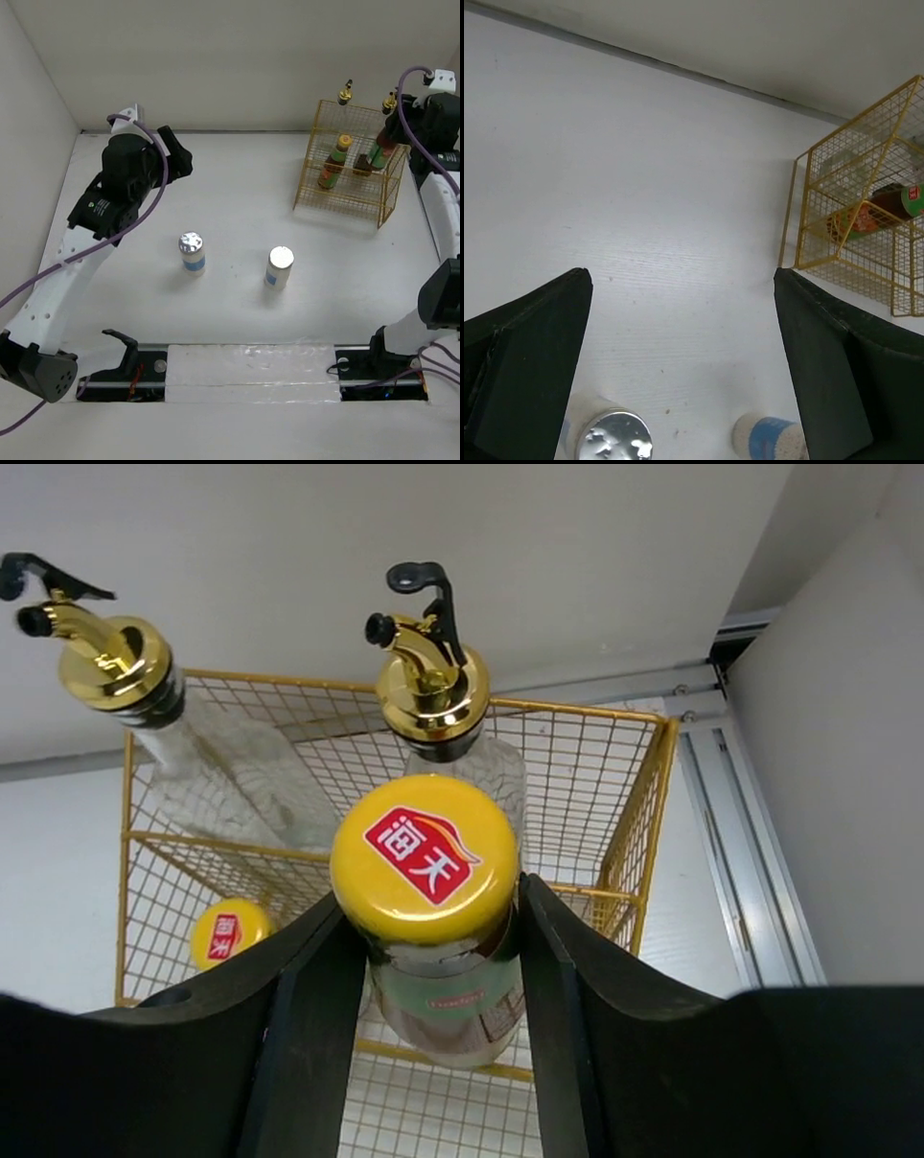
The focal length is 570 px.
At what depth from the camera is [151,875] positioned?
0.491 metres

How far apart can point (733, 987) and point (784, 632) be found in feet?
0.983

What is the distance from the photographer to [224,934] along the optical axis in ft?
0.746

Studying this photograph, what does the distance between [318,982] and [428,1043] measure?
0.056 metres

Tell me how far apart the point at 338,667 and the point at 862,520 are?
1.367ft

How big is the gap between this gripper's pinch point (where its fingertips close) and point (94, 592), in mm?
144

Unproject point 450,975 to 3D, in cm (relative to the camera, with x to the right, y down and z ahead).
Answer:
(-0.3, 3.2, 11.4)

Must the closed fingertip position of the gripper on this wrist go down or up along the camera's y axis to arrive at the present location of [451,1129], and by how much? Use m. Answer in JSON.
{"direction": "down", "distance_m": 0.196}

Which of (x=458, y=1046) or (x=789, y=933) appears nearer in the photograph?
(x=458, y=1046)

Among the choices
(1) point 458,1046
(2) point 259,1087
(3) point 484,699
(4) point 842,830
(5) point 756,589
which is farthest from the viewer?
(5) point 756,589

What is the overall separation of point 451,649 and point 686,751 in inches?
15.48

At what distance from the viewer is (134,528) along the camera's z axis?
1.161 feet

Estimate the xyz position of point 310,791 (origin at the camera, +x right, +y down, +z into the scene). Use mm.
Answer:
(-79, -12, 291)

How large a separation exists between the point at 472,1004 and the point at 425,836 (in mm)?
45

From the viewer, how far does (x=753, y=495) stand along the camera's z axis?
0.380 m

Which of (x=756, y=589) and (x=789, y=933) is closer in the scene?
(x=789, y=933)

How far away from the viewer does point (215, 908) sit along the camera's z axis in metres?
0.233

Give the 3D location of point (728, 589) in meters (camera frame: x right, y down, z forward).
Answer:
(0.212, -0.182, 0.455)

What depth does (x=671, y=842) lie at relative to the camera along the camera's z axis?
1.514ft

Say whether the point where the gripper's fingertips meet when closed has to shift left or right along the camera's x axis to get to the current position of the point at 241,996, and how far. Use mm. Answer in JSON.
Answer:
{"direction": "left", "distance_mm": 24}

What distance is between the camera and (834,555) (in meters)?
0.433

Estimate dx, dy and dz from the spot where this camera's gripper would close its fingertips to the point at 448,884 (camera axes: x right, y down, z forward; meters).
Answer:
(0.002, -0.007, -0.049)

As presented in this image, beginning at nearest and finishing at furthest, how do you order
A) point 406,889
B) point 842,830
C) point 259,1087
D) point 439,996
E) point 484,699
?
point 259,1087, point 406,889, point 439,996, point 484,699, point 842,830

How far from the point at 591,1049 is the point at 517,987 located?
73 mm

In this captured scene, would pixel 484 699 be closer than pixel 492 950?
No

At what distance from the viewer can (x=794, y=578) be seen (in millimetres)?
477

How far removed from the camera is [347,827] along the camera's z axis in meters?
0.107
